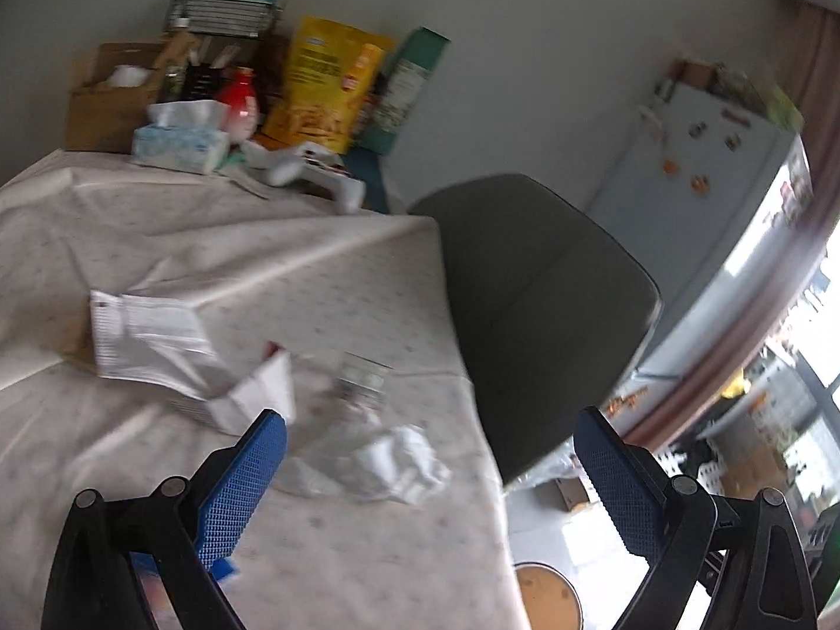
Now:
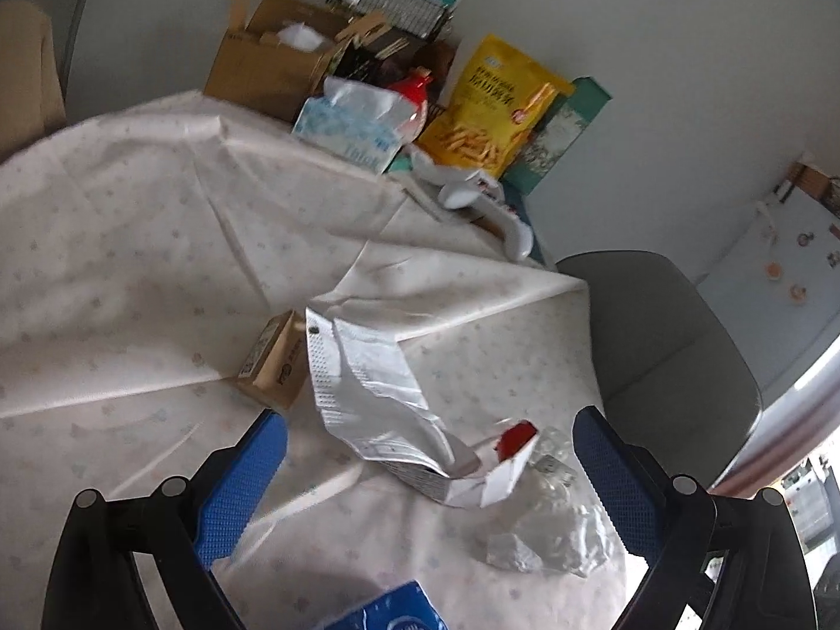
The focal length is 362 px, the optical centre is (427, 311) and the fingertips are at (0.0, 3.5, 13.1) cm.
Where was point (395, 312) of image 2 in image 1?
[195, 283]
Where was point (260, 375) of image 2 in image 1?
[70, 344]
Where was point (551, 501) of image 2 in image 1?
[347, 425]
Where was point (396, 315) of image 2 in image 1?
[195, 284]
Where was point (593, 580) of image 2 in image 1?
[432, 509]
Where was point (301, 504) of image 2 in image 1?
[110, 441]
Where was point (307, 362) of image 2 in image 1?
[93, 327]
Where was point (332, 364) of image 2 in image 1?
[117, 326]
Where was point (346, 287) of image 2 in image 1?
[158, 274]
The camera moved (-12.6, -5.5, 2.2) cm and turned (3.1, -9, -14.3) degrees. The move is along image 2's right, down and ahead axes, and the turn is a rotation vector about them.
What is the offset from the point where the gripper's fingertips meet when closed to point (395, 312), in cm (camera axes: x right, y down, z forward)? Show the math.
Same point in image 1: (195, 283)
Lens distortion: too large to triangulate
Estimated depth: about 28.1 cm
Right of the camera = (x - centre x) * depth / focal length = (395 - 427) * 28.1 / 362 = -2.5 cm
Down from the camera = (y - centre y) * depth / focal length = (312 - 311) * 28.1 / 362 = 0.1 cm
Offset = (right, down, depth) - fingertips = (-2.5, 0.1, 28.1) - (0.0, 3.5, 13.1) = (-2.5, -3.4, 15.0) cm
Between the fingers? no
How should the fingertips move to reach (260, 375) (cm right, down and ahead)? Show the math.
Same point in image 1: (70, 344)
Lens distortion: too large to triangulate
Estimated depth: about 15.8 cm
Right of the camera: about -8.0 cm
Down from the camera: about 3.1 cm
Offset = (right, down, depth) - fingertips = (-8.0, 3.1, 15.8) - (0.0, 3.5, 13.1) = (-8.0, -0.4, 2.7) cm
Between the fingers? no
